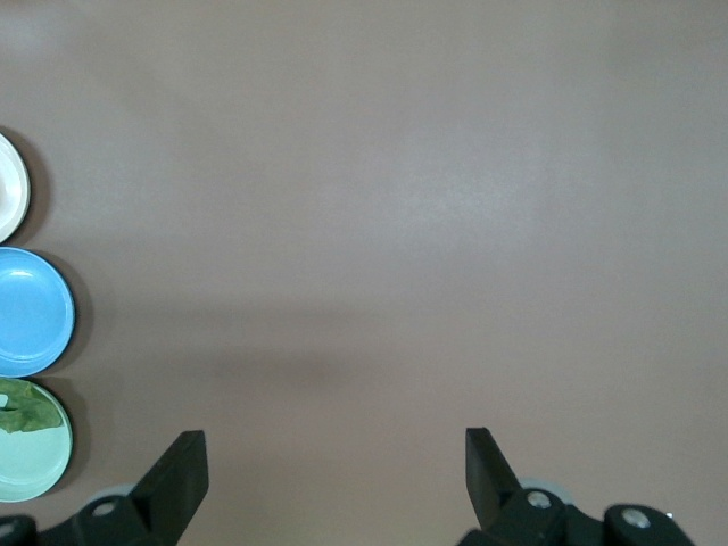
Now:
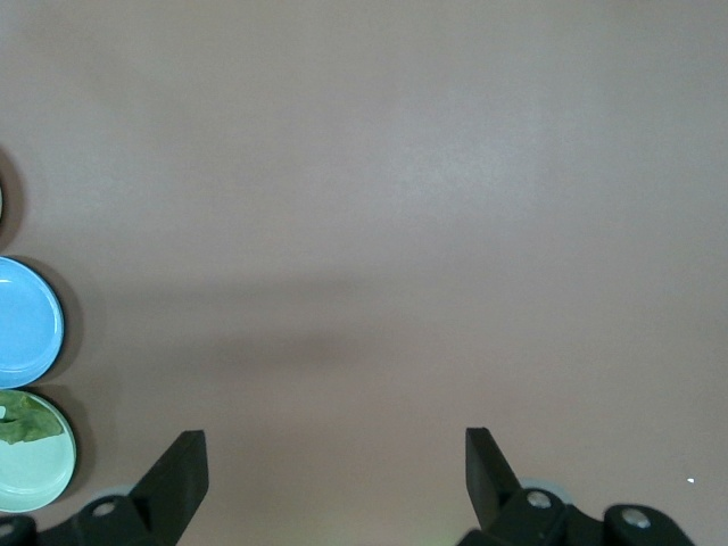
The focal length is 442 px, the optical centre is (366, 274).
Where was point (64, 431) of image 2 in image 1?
[63, 424]
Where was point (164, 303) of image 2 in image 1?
[173, 305]
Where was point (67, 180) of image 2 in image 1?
[93, 183]
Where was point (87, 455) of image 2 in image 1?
[82, 450]
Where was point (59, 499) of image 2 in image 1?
[50, 492]
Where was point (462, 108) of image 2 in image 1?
[468, 144]
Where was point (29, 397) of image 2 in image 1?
[33, 387]
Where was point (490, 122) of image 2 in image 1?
[494, 158]
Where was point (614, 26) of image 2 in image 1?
[612, 80]
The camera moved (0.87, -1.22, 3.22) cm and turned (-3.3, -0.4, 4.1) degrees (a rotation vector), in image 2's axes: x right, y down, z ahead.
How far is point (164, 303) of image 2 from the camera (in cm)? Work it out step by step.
In image 1: (173, 305)
Lens distortion: small
Without the rotation = (173, 305) rotated by (3.3, 0.4, -4.1) degrees = (179, 293)
Shift in x = 179 − 164 = 15 px
Pixels from centre = 179 − 366 = -187 px
Depth = (focal length × move right − pixels from centre × move ahead) ÷ shift = (442 × 0.87 − (-187) × 3.22) ÷ 15 = (384.54 − (-602.14)) ÷ 15 = 986.68 ÷ 15 = 65.8 cm
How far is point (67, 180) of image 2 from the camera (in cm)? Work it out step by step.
In image 1: (93, 183)
Lens distortion: small
Without the rotation = (93, 183) rotated by (3.3, 0.4, -4.1) degrees = (87, 177)
Shift in x = 87 − 67 = 20 px
Pixels from centre = 87 − 366 = -279 px
Depth = (focal length × move right − pixels from centre × move ahead) ÷ shift = (442 × 0.87 − (-279) × 3.22) ÷ 20 = (384.54 − (-898.38)) ÷ 20 = 1282.92 ÷ 20 = 64.1 cm
